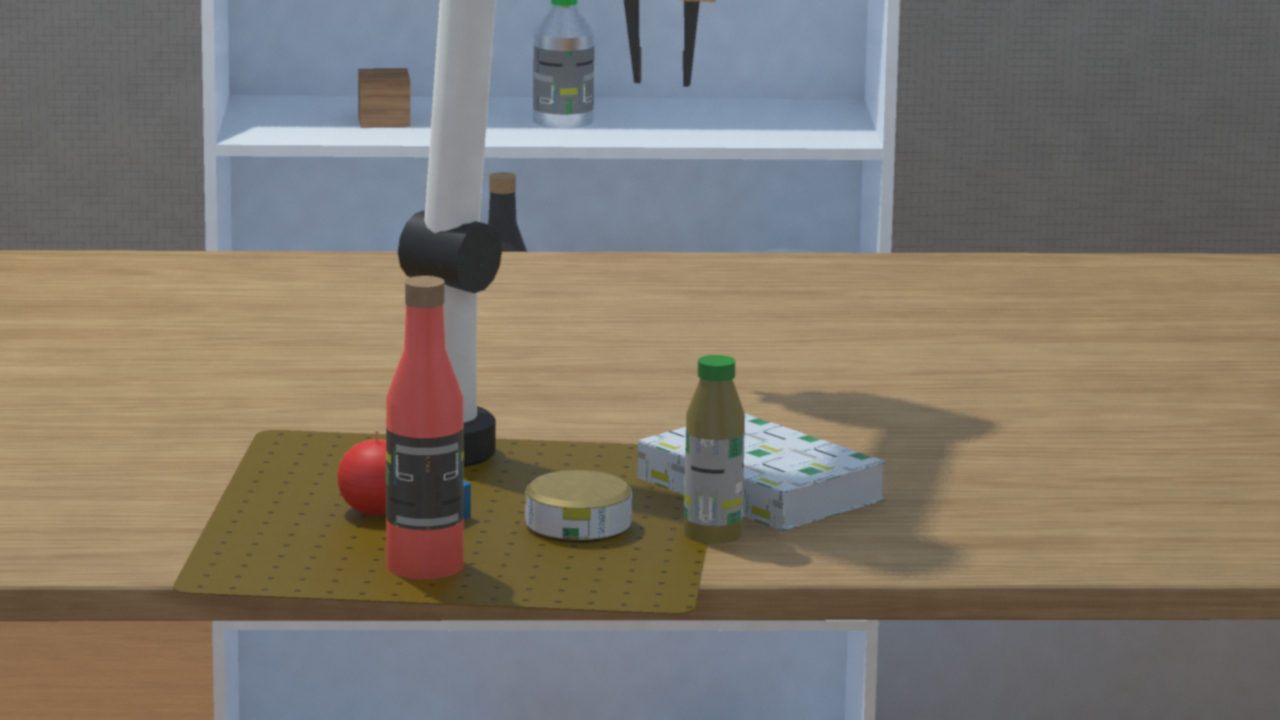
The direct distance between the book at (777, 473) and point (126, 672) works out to 6.8 ft.
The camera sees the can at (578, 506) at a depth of 10.5 ft.
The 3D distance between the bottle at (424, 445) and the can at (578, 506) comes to 0.5 ft.
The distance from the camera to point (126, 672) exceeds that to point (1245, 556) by 6.5 ft.
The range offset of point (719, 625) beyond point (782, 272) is 2.0 ft.
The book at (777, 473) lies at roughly 10.7 ft from the camera.
